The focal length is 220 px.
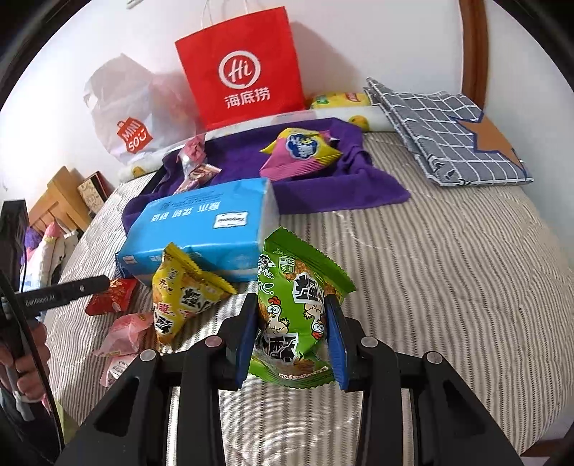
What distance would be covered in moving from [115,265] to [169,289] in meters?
0.20

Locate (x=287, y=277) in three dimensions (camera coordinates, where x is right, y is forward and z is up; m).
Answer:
(-0.002, 0.109, -0.017)

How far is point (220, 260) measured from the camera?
16.6 centimetres

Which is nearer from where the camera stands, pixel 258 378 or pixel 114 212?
pixel 258 378

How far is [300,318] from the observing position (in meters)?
0.10

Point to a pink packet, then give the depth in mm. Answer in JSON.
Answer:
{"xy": [125, 333], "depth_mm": 139}

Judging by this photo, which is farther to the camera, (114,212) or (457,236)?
(114,212)

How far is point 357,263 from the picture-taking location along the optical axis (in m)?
0.19

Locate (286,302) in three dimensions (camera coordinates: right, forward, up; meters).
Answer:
(-0.002, 0.102, -0.028)

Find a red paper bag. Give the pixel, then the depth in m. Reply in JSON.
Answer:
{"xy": [244, 69], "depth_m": 0.318}

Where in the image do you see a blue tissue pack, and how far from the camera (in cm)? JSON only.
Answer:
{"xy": [205, 222], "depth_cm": 16.9}

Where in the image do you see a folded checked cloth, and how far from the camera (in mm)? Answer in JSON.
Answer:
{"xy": [448, 132], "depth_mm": 279}

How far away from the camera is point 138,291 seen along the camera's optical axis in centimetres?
20.7

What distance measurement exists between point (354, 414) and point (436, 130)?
410 mm

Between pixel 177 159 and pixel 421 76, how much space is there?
0.62m

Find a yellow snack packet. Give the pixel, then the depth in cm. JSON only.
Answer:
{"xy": [182, 290], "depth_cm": 15.4}

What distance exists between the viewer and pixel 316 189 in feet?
0.73

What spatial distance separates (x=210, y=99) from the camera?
1.215 ft

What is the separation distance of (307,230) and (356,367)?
0.17 m

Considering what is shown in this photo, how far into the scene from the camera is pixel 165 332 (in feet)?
0.48

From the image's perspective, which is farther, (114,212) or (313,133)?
(114,212)

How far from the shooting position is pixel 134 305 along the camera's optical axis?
0.638 ft

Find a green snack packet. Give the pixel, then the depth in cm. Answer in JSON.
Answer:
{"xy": [293, 312], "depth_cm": 10.0}
